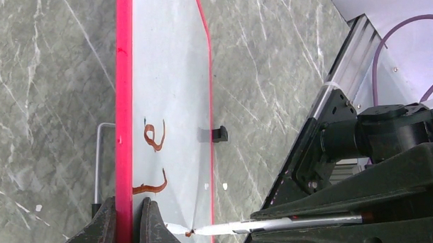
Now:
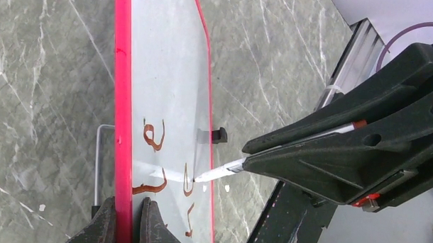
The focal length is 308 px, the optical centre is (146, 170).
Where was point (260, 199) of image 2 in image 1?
[258, 197]
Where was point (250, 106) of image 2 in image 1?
[248, 103]
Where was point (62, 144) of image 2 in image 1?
[58, 143]
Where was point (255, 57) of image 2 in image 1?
[252, 53]
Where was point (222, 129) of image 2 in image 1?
[223, 128]
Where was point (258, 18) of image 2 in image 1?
[254, 14]
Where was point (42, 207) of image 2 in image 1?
[38, 207]
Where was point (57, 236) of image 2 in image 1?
[54, 236]
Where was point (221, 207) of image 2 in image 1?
[219, 205]
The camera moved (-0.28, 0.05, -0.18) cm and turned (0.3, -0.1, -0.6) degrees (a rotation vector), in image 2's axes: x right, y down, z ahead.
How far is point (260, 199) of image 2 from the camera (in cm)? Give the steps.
In image 1: (258, 197)
Lens distortion: small
Without the rotation = (258, 197) rotated by (-0.3, 0.1, 0.6) degrees = (258, 200)
Shift in x = 258 − 260 = -2 px, too small to triangulate
Depth by eye ≈ 45.0 cm
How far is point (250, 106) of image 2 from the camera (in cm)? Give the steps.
In image 1: (248, 103)
Lens distortion: small
Without the rotation = (248, 103) rotated by (-0.3, 0.1, 0.6) degrees = (249, 106)
Shift in x = 249 − 250 = -1 px, too small to triangulate
Depth by eye ≈ 45.1 cm
